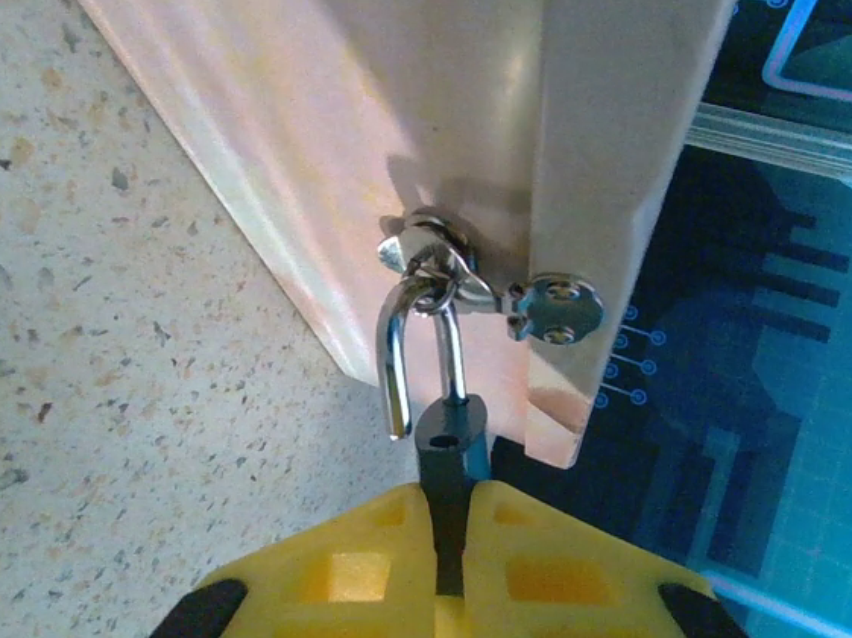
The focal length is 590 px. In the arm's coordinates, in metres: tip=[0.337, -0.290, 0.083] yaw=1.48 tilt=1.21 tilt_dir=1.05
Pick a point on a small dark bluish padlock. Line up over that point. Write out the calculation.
Small dark bluish padlock: at (450, 439)
Going straight down, the gripper lands at: (106, 371)
Gap right in the image ≈ 0.006 m
Gap up in the image ≈ 0.015 m, ignoring height (the point only appears below the landing spot because of the viewpoint)
Image right, in the arm's axes = (cos(yaw), sin(yaw)) = (cos(1.48), sin(1.48)) = (0.091, 0.996)
Image up, in the arm's axes = (-sin(yaw), cos(yaw)) = (-0.996, 0.091)
Move = gap right × image right + gap up × image up = 0.006 × (0.091, 0.996) + 0.015 × (-0.996, 0.091) = (-0.014, 0.007) m
New position = tip + move = (0.337, -0.290) + (-0.014, 0.007) = (0.323, -0.283) m
Distance to move = √((-0.014)² + 0.007²) = 0.016 m
Lined up to begin with (within 0.02 m)? 0.016 < 0.02, so yes
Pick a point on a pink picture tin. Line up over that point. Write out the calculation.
Pink picture tin: at (413, 88)
Going straight down, the gripper lands at: (106, 371)
Gap right in the image ≈ 0.023 m
Gap up in the image ≈ 0.058 m
Image right, in the arm's axes = (cos(yaw), sin(yaw)) = (cos(1.48), sin(1.48)) = (0.091, 0.996)
Image up, in the arm's axes = (-sin(yaw), cos(yaw)) = (-0.996, 0.091)
Move = gap right × image right + gap up × image up = 0.023 × (0.091, 0.996) + 0.058 × (-0.996, 0.091) = (-0.056, 0.028) m
New position = tip + move = (0.337, -0.290) + (-0.056, 0.028) = (0.281, -0.262) m
Distance to move = √((-0.056)² + 0.028²) = 0.063 m
Lined up to begin with (within 0.02 m)? 0.063 ≥ 0.02, so no
